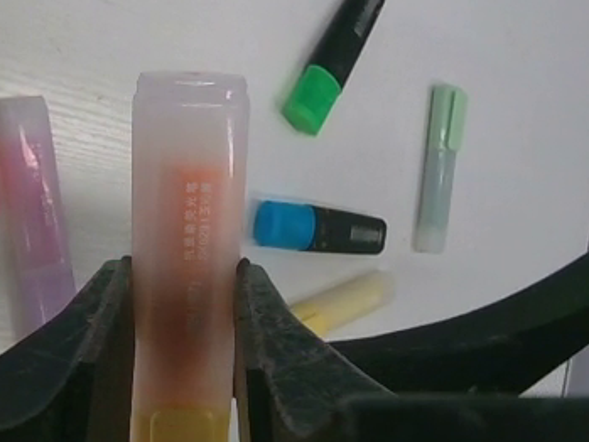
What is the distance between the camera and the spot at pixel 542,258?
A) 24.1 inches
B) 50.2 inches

A

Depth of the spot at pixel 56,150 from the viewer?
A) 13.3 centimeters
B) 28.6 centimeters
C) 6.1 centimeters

B

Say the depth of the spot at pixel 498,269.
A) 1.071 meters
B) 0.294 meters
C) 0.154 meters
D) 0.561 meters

D

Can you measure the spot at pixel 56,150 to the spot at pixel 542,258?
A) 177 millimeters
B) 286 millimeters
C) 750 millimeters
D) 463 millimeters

D

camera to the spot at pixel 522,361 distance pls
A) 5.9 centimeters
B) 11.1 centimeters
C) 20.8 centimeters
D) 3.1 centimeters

C

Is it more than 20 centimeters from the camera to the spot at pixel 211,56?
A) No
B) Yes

B

